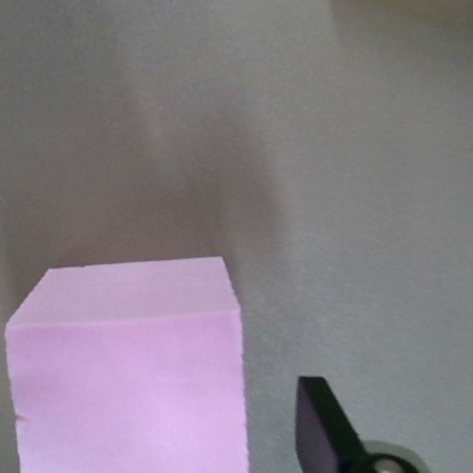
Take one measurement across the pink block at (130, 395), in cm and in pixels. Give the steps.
Actual size ≈ 5.6 cm
Edges: (13, 404), (243, 387)
Size in pixels = sqrt((243 - 13)^2 + (404 - 387)^2) = 231 px
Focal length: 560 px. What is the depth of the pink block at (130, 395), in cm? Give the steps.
Depth = focal length * actual size / size in pixels = 560 * 5.6 / 231 = 13.6 cm
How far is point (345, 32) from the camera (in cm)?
19.1
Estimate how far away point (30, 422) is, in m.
0.135
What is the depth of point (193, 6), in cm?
18.9
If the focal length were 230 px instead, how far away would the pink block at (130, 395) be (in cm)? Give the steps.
Depth = focal length * actual size / size in pixels = 230 * 5.6 / 231 = 5.6 cm
